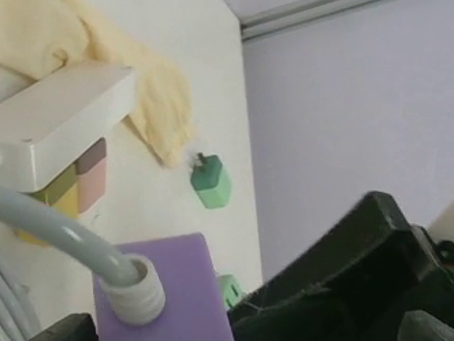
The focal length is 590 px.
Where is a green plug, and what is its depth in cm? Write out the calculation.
Pixel: (208, 178)
Endpoints: (198, 157), (221, 206)
Span in the image = √((221 - 198)² + (206 - 157)²) = 54 px
Actual span ≈ 6.2 cm
Depth = focal length · actual span / span in the image = 590 · 6.2 / 54 = 67.7 cm
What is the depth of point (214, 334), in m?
0.15
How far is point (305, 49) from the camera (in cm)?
92.0
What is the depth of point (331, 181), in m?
0.87
